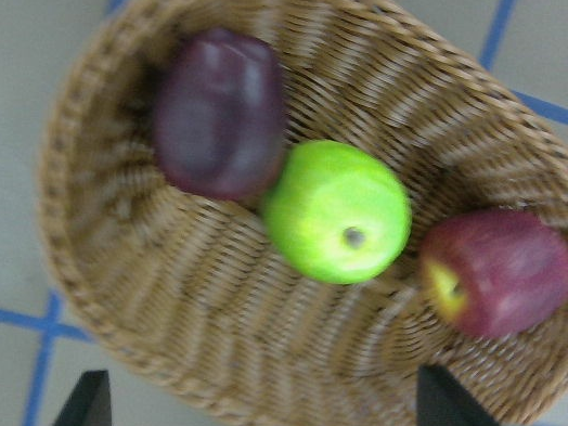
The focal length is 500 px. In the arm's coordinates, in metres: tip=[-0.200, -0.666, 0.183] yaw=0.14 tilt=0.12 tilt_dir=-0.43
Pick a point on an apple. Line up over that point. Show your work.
Apple: at (494, 263)
Where the gripper would land: (216, 241)
Offset right in the picture ≈ 0.153 m
Offset up in the picture ≈ -0.005 m
Picture right, in the arm's axes = (cos(yaw), sin(yaw)) = (cos(0.14), sin(0.14)) = (0.990, 0.140)
Picture up, in the arm's axes = (-sin(yaw), cos(yaw)) = (-0.140, 0.990)
Move = offset right × picture right + offset up × picture up = 0.153 × (0.990, 0.140) + (-0.005) × (-0.140, 0.990) = (0.152, 0.016) m
New position = tip + move = (-0.200, -0.666) + (0.152, 0.016) = (-0.048, -0.650) m
Length of the move = √(0.152² + 0.016²) = 0.153 m
Lined up to begin with (within 0.02 m)? 0.153 ≥ 0.02, so no
